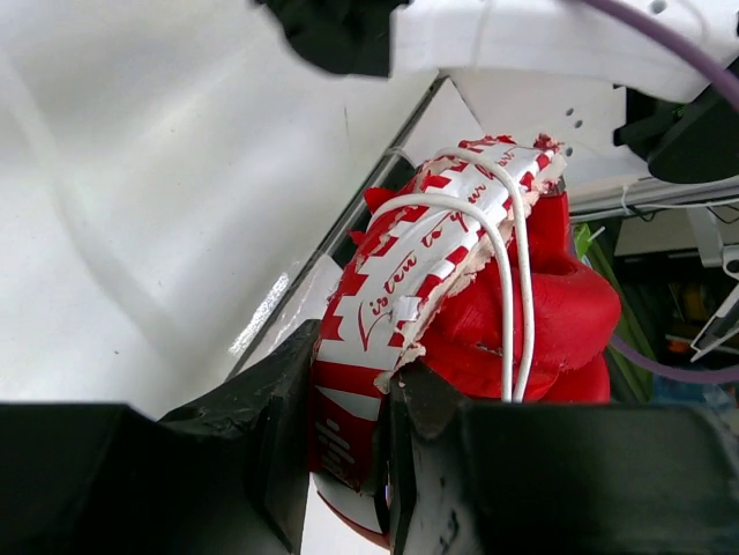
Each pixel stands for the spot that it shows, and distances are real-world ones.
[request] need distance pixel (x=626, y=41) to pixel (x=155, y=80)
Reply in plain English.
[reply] I'd say 40.4 cm.
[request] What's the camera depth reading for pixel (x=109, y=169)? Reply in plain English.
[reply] About 40.3 cm.
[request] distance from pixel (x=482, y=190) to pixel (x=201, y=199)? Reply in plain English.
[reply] It's about 39.6 cm.
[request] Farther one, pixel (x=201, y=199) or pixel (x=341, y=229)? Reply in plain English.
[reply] Farther: pixel (x=341, y=229)
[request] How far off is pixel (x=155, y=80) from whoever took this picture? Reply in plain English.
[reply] It's 43.7 cm away.
